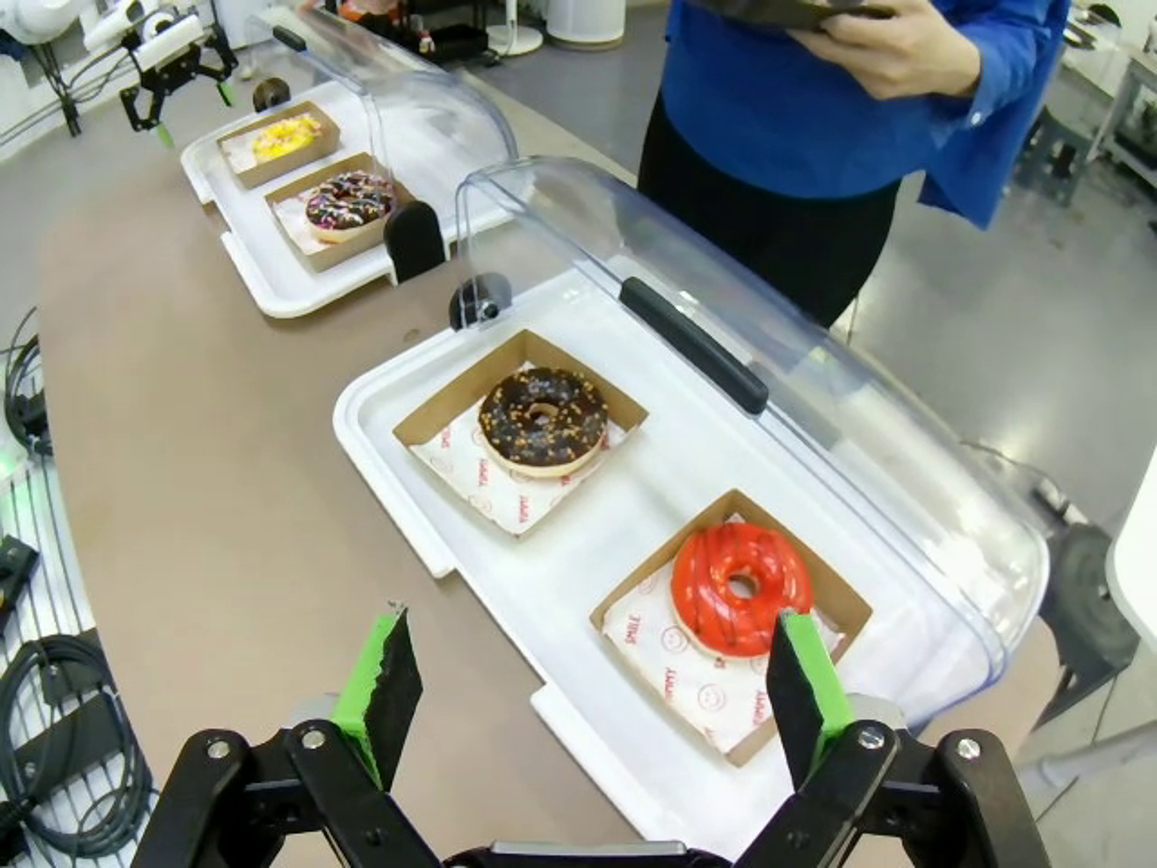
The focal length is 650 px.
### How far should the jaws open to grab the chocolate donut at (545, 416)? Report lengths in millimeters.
93 mm.

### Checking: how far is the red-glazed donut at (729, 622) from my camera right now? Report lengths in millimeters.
386 mm.

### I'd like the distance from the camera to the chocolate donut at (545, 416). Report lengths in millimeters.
479 mm.

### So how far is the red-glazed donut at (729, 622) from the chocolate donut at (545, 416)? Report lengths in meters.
0.199 m.

